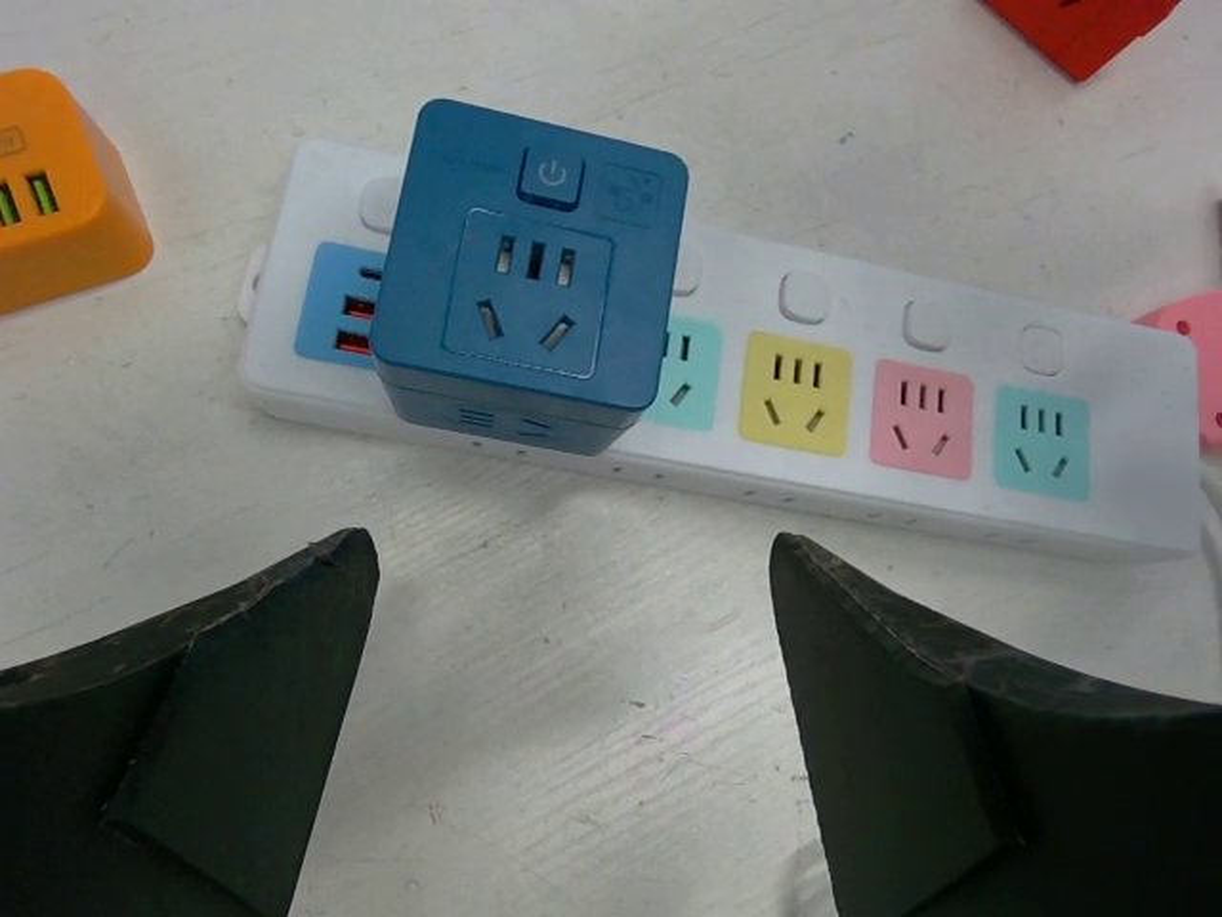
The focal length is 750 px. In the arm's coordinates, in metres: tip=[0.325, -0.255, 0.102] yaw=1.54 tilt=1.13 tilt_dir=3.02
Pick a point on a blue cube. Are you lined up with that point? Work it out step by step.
Blue cube: pixel (524, 297)
Where the gripper would land if lowered vertically: (528, 583)
Gap right in the picture ≈ -0.011 m
Gap up in the picture ≈ 0.051 m
Picture right, in the arm's axes = (cos(yaw), sin(yaw)) = (cos(1.54), sin(1.54)) = (0.031, 1.000)
Picture up, in the arm's axes = (-sin(yaw), cos(yaw)) = (-1.000, 0.031)
Move = gap right × picture right + gap up × picture up = -0.011 × (0.031, 1.000) + 0.051 × (-1.000, 0.031) = (-0.051, -0.009) m
Goal = tip + move = (0.325, -0.255) + (-0.051, -0.009) = (0.274, -0.264) m
Distance to move = √((-0.051)² + (-0.009)²) = 0.052 m
Lined up (within 0.02 m)? 0.052 ≥ 0.02, so no
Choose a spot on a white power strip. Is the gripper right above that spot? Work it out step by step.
White power strip: pixel (1131, 511)
Where the gripper would land if lowered vertically: (528, 583)
Gap right in the picture ≈ 0.190 m
Gap up in the picture ≈ 0.025 m
Picture right, in the arm's axes = (cos(yaw), sin(yaw)) = (cos(1.54), sin(1.54)) = (0.031, 1.000)
Picture up, in the arm's axes = (-sin(yaw), cos(yaw)) = (-1.000, 0.031)
Move = gap right × picture right + gap up × picture up = 0.190 × (0.031, 1.000) + 0.025 × (-1.000, 0.031) = (-0.019, 0.191) m
Goal = tip + move = (0.325, -0.255) + (-0.019, 0.191) = (0.306, -0.064) m
Distance to move = √((-0.019)² + 0.191²) = 0.192 m
Lined up (within 0.02 m)? 0.192 ≥ 0.02, so no
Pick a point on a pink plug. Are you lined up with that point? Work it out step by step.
Pink plug: pixel (1194, 316)
Where the gripper would land if lowered vertically: (528, 583)
Gap right in the picture ≈ 0.241 m
Gap up in the picture ≈ 0.101 m
Picture right, in the arm's axes = (cos(yaw), sin(yaw)) = (cos(1.54), sin(1.54)) = (0.031, 1.000)
Picture up, in the arm's axes = (-sin(yaw), cos(yaw)) = (-1.000, 0.031)
Move = gap right × picture right + gap up × picture up = 0.241 × (0.031, 1.000) + 0.101 × (-1.000, 0.031) = (-0.094, 0.244) m
Goal = tip + move = (0.325, -0.255) + (-0.094, 0.244) = (0.231, -0.011) m
Distance to move = √((-0.094)² + 0.244²) = 0.261 m
Lined up (within 0.02 m)? 0.261 ≥ 0.02, so no
